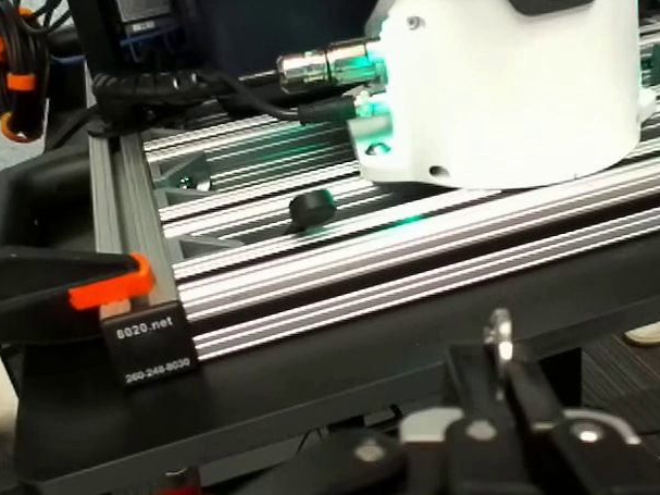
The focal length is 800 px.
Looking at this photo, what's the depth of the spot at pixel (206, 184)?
roughly 0.550 meters
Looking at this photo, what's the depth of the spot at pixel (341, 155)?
roughly 0.578 meters
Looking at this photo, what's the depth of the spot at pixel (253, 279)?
roughly 0.380 meters
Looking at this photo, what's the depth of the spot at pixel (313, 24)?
roughly 0.581 meters
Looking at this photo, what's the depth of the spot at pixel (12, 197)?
roughly 0.539 meters
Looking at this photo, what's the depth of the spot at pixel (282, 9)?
roughly 0.571 meters
